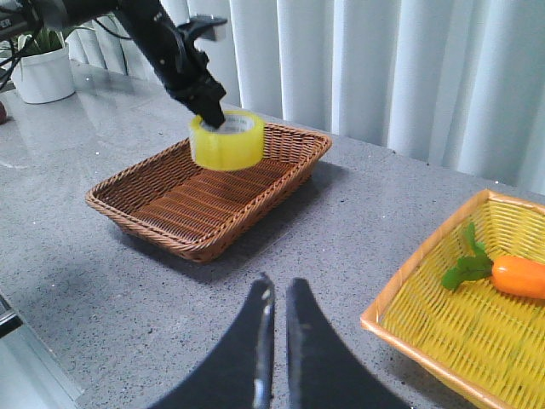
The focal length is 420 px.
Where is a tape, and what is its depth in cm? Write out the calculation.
Location: (232, 146)
Endpoints: (190, 141), (263, 141)
Size in pixels = 263 - 190 = 73 px
True size: about 10.9 cm
Depth = focal length * true size / size in pixels = 420 * 10.9 / 73 = 62.7 cm
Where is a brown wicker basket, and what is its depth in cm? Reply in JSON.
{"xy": [190, 209], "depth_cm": 64.5}
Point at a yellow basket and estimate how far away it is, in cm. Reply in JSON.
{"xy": [478, 336], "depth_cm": 42.1}
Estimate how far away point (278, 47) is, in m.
0.910
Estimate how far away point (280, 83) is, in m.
0.957
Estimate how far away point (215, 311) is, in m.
0.486
